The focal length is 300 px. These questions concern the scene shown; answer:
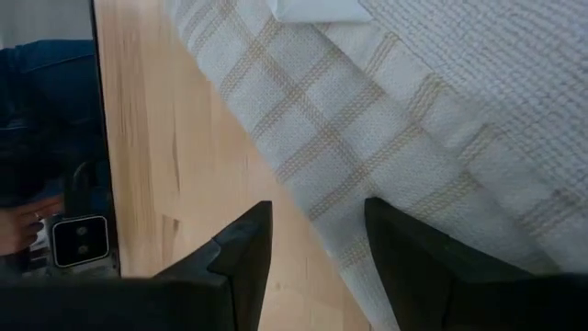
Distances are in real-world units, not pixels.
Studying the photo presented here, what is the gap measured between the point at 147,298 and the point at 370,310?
0.296 ft

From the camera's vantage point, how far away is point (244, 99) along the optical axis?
0.421 ft

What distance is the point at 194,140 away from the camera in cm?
16.0

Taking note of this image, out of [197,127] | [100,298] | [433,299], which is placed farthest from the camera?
[197,127]

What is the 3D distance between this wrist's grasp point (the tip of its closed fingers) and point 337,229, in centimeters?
0.8

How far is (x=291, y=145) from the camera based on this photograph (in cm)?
11.7

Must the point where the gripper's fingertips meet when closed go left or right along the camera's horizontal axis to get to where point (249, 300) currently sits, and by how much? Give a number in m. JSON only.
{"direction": "left", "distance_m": 0.021}

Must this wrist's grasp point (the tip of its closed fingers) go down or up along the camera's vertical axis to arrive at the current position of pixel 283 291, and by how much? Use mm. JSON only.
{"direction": "down", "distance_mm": 38}

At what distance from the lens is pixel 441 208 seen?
88mm

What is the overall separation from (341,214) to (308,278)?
0.110 feet

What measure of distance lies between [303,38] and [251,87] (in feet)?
0.101

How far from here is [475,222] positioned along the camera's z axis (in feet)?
0.274

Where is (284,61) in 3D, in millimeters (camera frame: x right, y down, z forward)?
(-3, -40, 114)

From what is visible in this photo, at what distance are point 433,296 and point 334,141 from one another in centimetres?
5.8

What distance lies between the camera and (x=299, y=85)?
0.367ft

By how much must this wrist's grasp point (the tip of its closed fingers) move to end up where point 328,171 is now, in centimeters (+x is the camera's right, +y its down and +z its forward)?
(0.2, -1.6, 0.1)

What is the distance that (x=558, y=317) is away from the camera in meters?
0.038

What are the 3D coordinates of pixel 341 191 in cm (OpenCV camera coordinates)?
(1.7, 1.0, 10.8)

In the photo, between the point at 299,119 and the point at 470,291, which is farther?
the point at 299,119

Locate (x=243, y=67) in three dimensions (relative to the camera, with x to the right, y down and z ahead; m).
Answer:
(-0.021, -0.041, 0.127)

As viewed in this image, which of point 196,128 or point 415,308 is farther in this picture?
point 196,128

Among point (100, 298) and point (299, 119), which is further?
point (299, 119)

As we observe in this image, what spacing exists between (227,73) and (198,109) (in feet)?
0.100

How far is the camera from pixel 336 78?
103 millimetres

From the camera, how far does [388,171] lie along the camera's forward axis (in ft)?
0.317

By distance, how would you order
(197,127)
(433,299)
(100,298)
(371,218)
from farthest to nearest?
(197,127) > (371,218) > (433,299) > (100,298)
